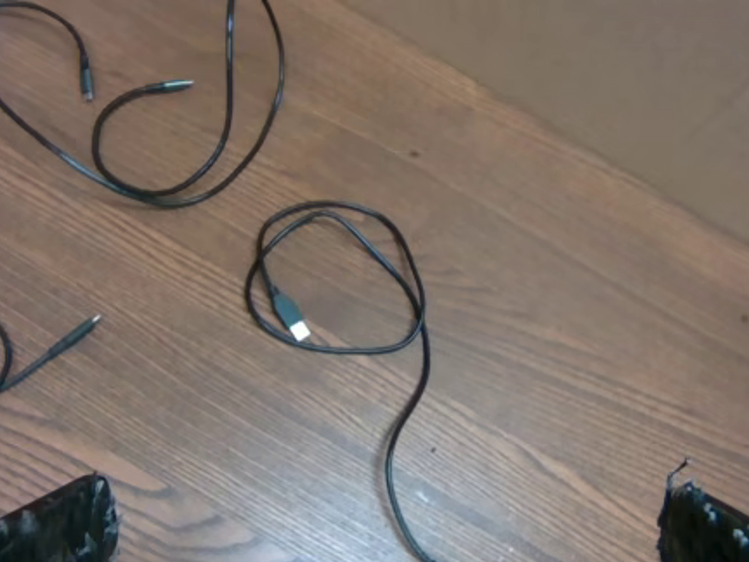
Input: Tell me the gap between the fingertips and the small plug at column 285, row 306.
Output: The small plug at column 285, row 306 is 14.7 in away.
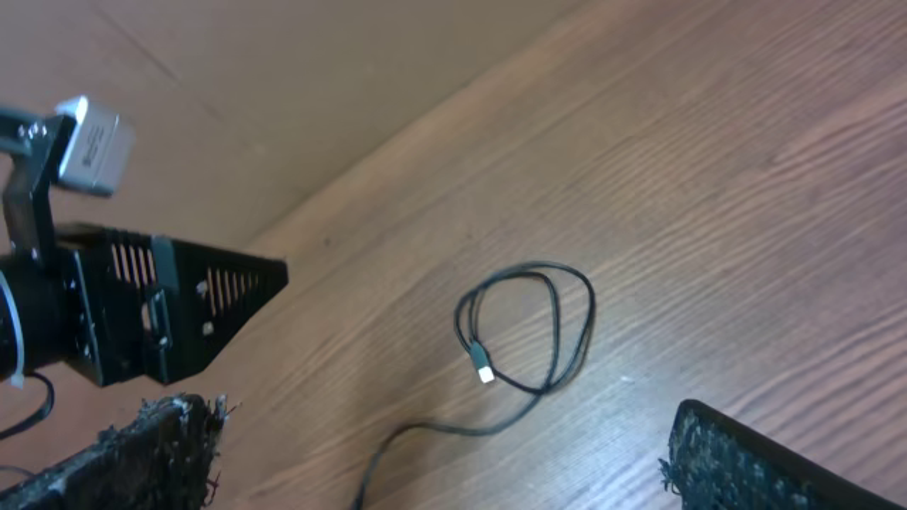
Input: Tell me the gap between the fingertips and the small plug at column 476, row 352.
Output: The small plug at column 476, row 352 is 15.1 in away.
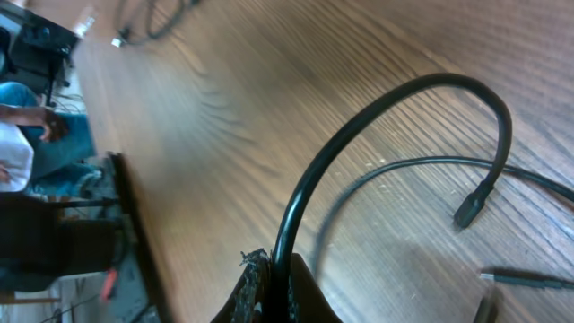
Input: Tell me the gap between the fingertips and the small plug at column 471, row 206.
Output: The small plug at column 471, row 206 is 6.0 in away.
